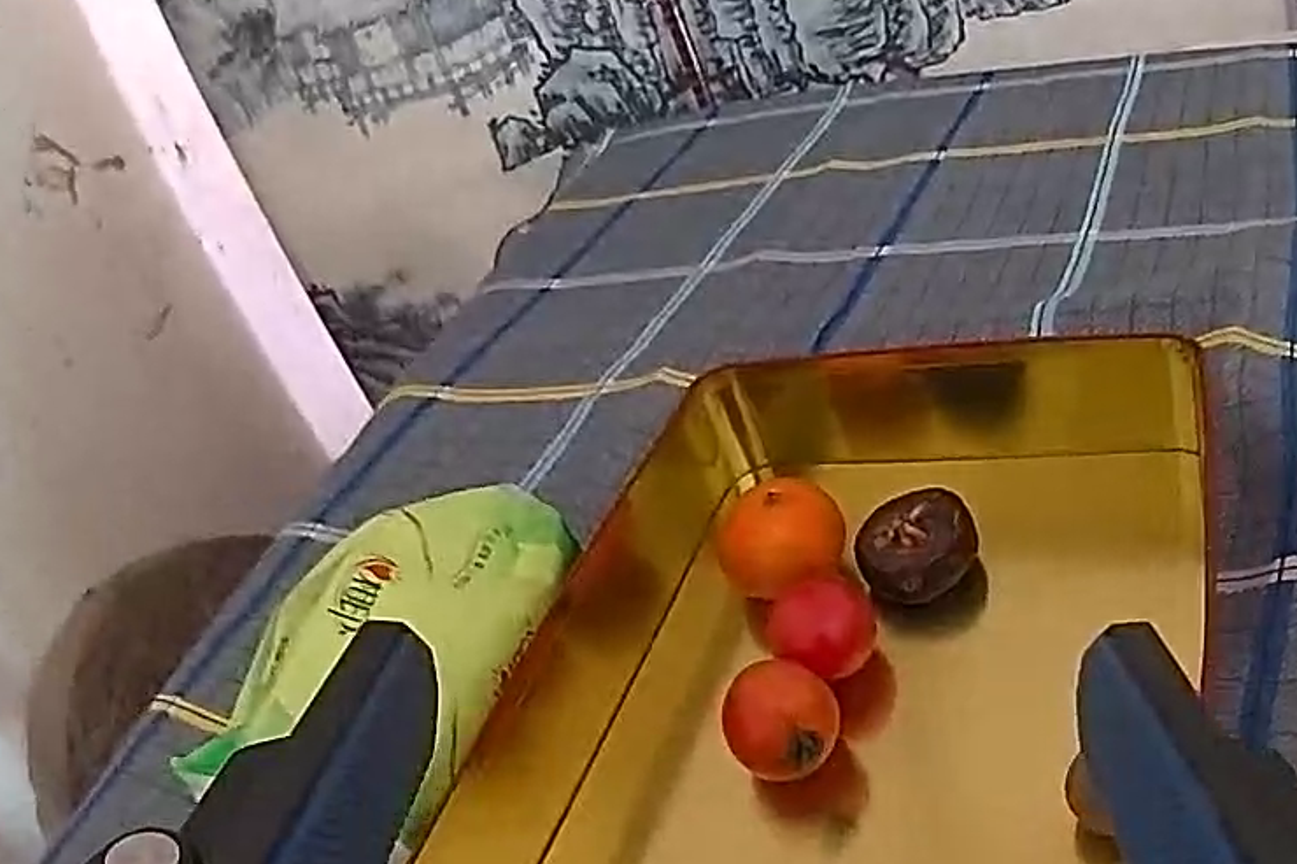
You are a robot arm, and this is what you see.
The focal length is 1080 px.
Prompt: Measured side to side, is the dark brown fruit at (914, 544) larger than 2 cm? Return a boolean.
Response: true

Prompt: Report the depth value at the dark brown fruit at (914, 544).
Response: 31.8 cm

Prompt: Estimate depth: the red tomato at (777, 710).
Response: 27.0 cm

